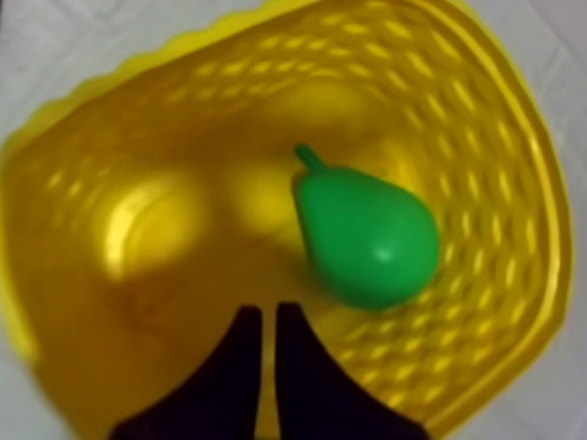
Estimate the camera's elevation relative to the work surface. The camera is at 24.0 cm.
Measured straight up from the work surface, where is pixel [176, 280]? It's 0.0 cm up.
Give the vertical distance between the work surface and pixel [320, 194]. Its height is 2.3 cm.
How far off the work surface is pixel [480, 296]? Its height is 4.9 cm.
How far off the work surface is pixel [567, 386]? It's 0.0 cm up.
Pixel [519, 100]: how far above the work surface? Its height is 9.6 cm.
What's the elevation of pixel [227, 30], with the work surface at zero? It's 10.6 cm up.
